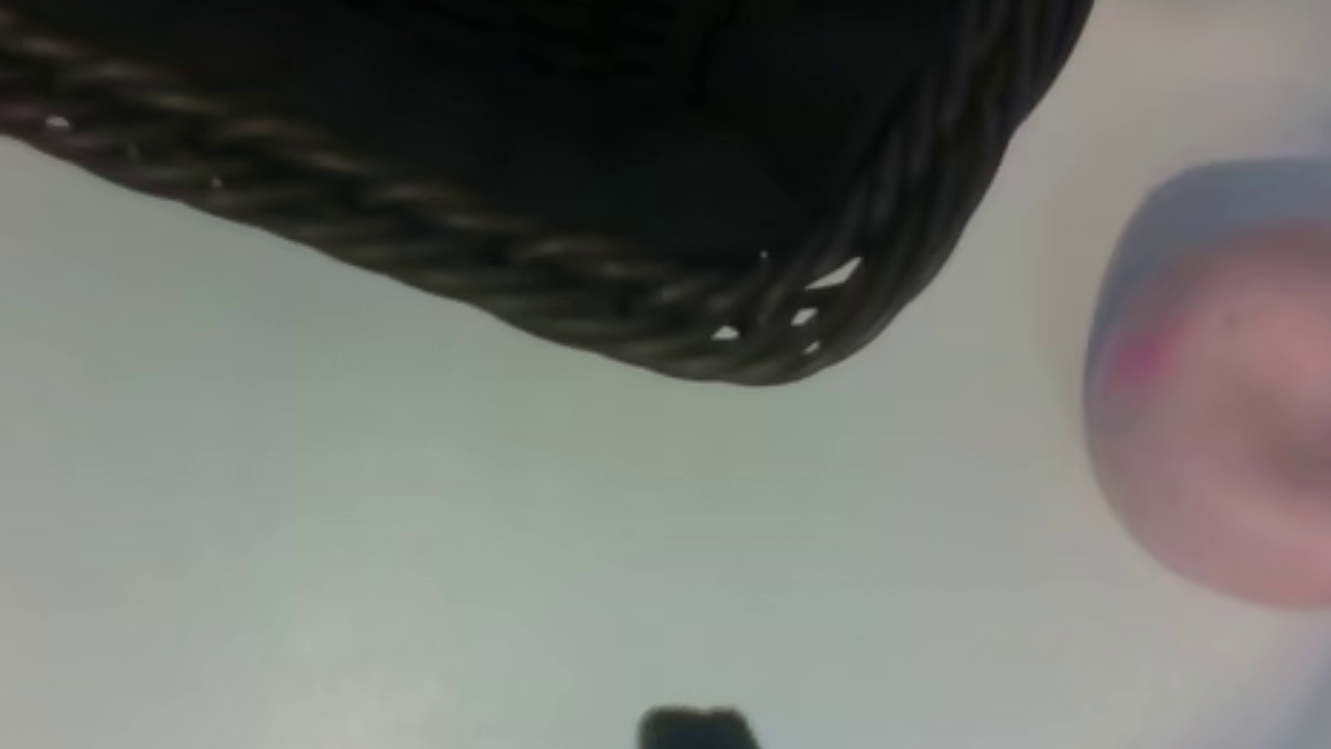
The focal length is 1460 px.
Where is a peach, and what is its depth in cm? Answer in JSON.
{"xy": [1255, 398], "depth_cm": 19.9}
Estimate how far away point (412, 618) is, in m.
0.232
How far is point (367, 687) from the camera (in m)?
0.233
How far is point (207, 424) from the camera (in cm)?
23.3
